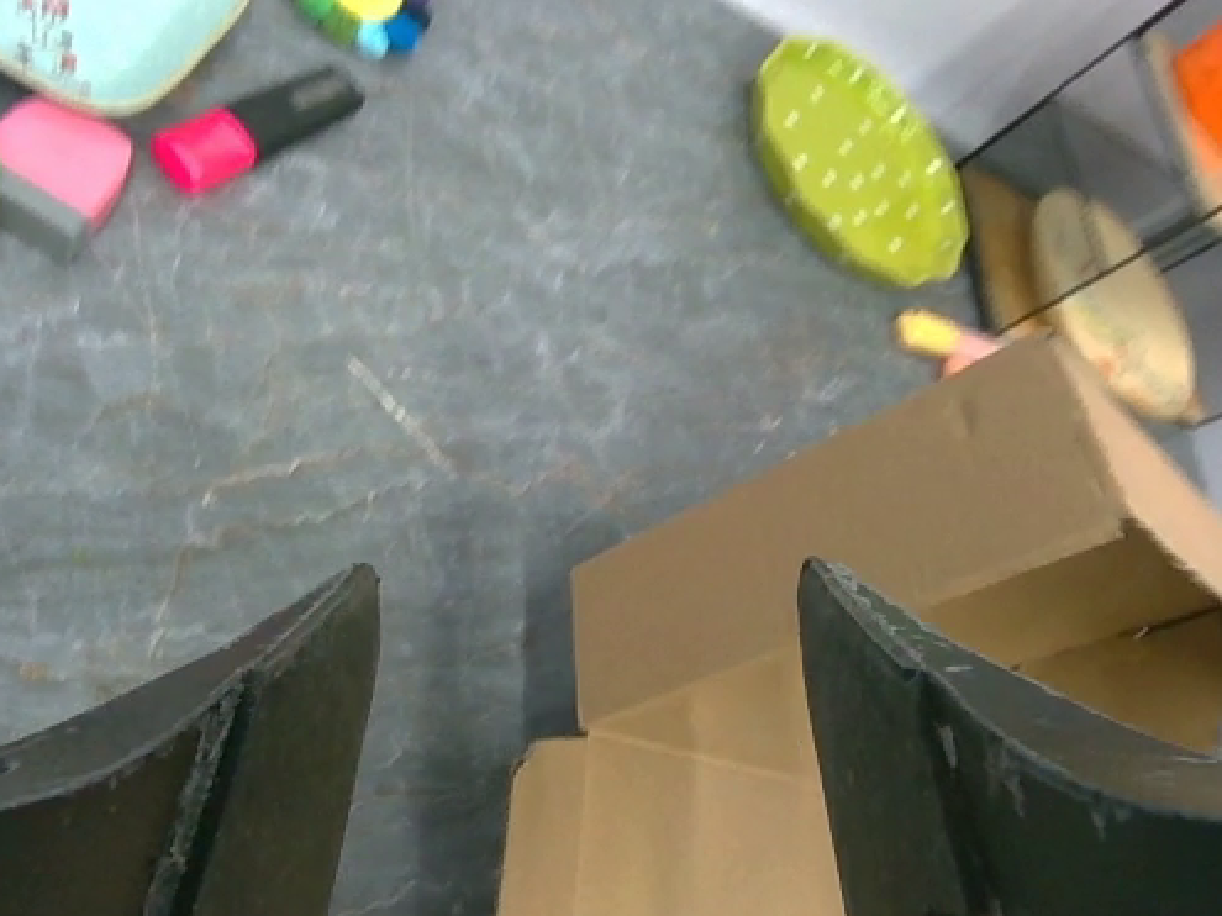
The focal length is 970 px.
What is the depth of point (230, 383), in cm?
37.4
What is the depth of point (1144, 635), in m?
0.444
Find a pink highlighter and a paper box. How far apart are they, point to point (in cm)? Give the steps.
Pink highlighter: pixel (225, 141), depth ~ 39.2 cm
Paper box: pixel (670, 909), depth ~ 38.8 cm
Offset across the image ~ 35.9 cm
Depth offset = 39.2 - 38.8 = 0.4 cm
Straight-line distance = sqrt(offset across the image**2 + depth offset**2) = sqrt(35.9**2 + 0.4**2) = 35.9 cm
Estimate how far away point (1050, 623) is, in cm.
44.4
